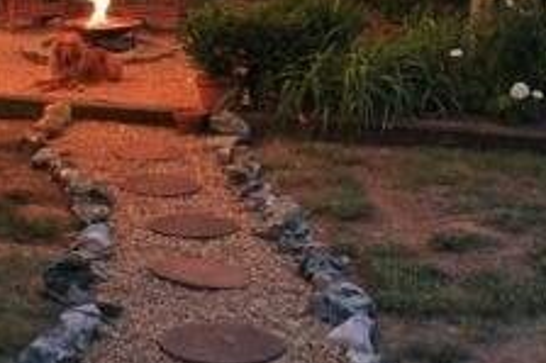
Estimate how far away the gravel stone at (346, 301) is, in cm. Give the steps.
Opposite edges: (311, 303), (371, 303)
Real size ≈ 22.2 cm
Size in the image = 371 - 311 = 60 px
Focal length ≈ 1320 px
Depth = focal length × real size / size in the image = 1320 × 22.2 / 60 = 488.4 cm
